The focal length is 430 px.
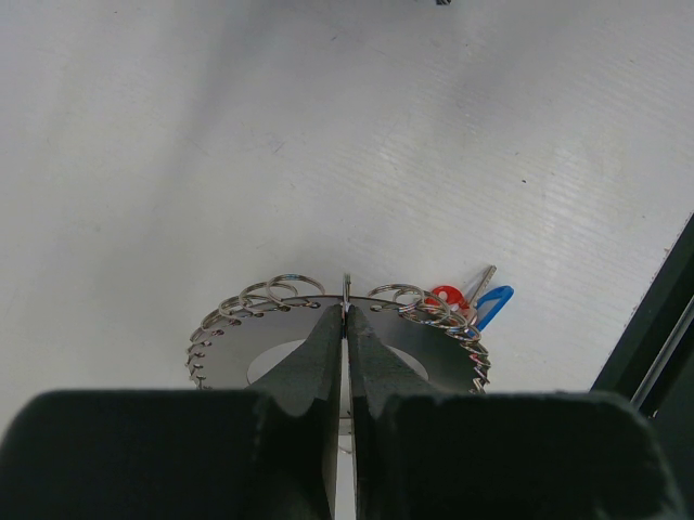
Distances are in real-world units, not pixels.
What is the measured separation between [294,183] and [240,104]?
2.12 inches

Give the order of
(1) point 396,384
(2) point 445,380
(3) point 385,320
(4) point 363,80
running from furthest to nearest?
(4) point 363,80 > (2) point 445,380 > (3) point 385,320 > (1) point 396,384

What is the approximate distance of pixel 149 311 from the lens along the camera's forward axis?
25.1 centimetres

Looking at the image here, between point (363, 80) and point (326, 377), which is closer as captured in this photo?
point (326, 377)

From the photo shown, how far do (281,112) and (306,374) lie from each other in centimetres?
18.8

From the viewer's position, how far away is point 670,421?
0.245m

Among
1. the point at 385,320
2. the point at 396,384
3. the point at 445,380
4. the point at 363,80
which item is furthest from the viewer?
the point at 363,80

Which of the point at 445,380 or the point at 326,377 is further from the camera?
the point at 445,380

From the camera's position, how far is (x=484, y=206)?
23.8 cm

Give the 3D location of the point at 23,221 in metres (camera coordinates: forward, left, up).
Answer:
(0.249, 0.193, 0.027)

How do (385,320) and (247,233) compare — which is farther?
(247,233)

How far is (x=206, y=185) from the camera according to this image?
0.243 m

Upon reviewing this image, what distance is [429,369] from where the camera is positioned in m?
0.196

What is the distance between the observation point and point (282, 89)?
237 mm

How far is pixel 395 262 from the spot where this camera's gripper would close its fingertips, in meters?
0.100

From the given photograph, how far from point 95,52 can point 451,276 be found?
0.239 meters

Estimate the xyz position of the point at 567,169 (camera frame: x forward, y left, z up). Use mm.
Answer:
(235, -122, 54)

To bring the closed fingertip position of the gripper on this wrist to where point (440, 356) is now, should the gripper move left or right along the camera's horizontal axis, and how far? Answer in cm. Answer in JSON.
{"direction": "right", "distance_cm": 4.3}

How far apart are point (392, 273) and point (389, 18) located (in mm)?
141

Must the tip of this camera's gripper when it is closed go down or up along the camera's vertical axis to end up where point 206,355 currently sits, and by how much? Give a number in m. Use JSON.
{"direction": "down", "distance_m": 0.023}

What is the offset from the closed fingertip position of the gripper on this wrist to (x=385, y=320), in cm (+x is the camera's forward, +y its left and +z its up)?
(2.0, -1.6, -0.4)

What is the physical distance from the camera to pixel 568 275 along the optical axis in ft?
0.789

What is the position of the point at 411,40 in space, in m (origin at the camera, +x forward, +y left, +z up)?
(0.232, -0.034, 0.125)

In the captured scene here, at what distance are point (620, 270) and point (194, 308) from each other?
24.6 cm

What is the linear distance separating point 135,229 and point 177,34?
11.3 cm

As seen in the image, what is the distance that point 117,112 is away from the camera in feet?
0.791

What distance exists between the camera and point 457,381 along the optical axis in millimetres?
202
